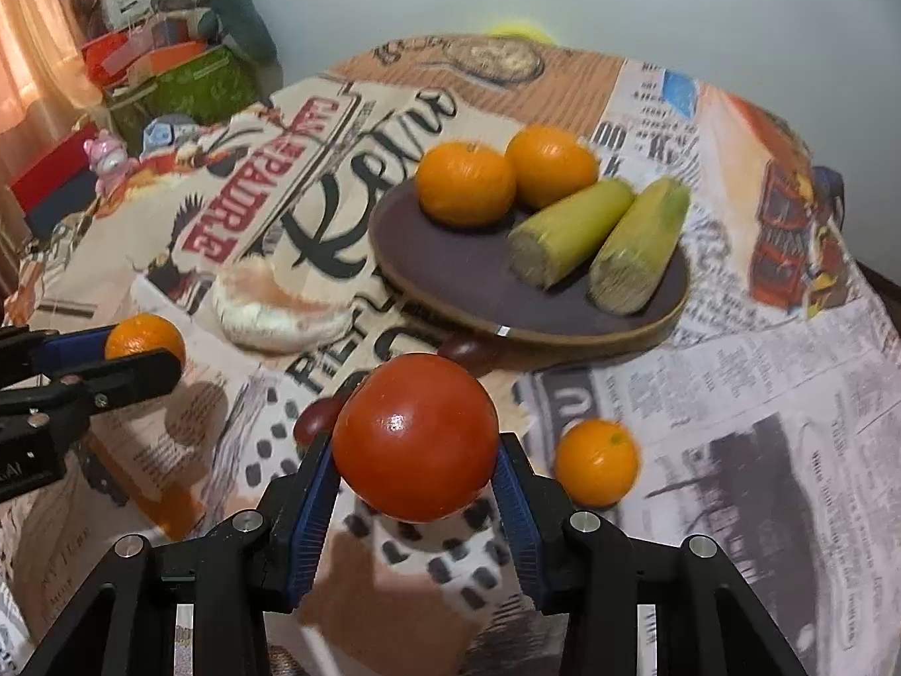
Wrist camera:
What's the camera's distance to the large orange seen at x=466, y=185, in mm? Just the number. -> 220
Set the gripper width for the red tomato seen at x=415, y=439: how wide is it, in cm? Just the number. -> 4.2
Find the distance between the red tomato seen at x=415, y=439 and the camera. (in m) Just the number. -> 0.099
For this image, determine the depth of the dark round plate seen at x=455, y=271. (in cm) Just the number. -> 21.6
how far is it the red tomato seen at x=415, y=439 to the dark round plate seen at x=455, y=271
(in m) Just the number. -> 0.135
